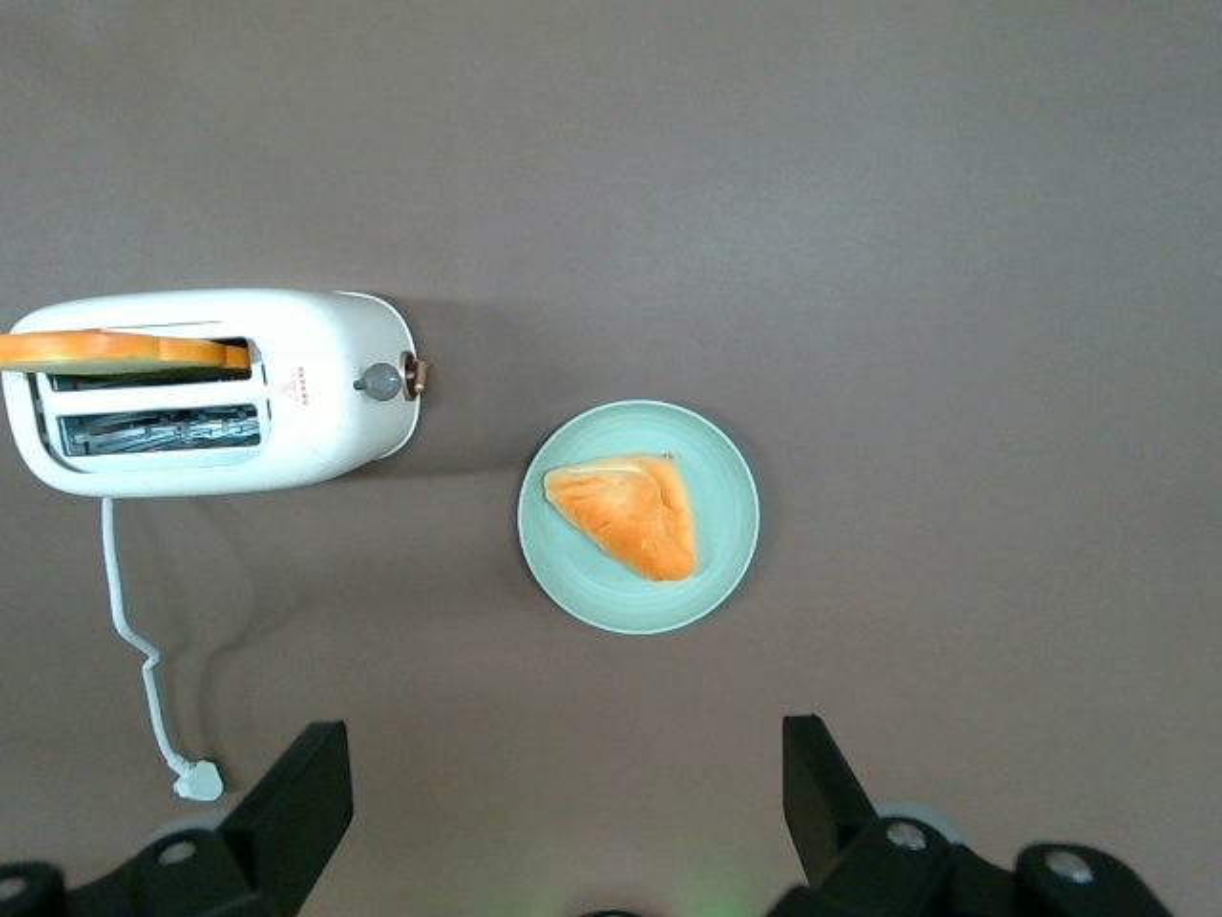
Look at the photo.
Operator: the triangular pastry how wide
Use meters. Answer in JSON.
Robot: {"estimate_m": 0.095}
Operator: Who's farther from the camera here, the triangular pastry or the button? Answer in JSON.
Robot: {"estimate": "triangular pastry"}
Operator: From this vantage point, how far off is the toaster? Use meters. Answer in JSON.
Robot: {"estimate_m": 0.460}
